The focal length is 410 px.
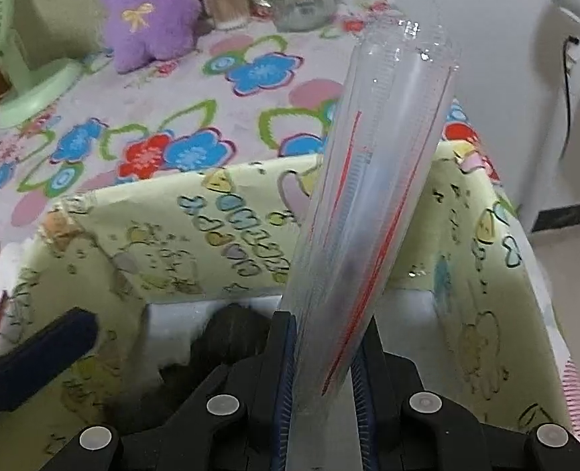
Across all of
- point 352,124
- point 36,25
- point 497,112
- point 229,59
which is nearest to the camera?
point 352,124

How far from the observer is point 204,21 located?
0.539 m

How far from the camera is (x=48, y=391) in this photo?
0.146m

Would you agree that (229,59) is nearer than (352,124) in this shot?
No

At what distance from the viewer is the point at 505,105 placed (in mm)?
705

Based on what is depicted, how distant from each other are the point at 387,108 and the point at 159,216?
128mm

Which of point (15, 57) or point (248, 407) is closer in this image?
point (248, 407)

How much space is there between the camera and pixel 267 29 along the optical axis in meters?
0.500

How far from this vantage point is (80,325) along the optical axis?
0.143 meters

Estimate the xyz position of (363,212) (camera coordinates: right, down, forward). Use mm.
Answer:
(15, -5, 84)

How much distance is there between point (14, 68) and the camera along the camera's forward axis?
19.66 inches

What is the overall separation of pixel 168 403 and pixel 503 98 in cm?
78.1

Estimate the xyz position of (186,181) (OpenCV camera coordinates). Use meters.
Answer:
(-0.043, -0.022, 0.168)

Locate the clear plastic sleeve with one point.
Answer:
(377, 189)

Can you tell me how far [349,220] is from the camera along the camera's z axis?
87 mm

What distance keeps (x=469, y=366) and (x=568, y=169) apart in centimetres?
98.1

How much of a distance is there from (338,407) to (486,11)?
2.184 ft

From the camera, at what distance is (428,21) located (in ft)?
1.923
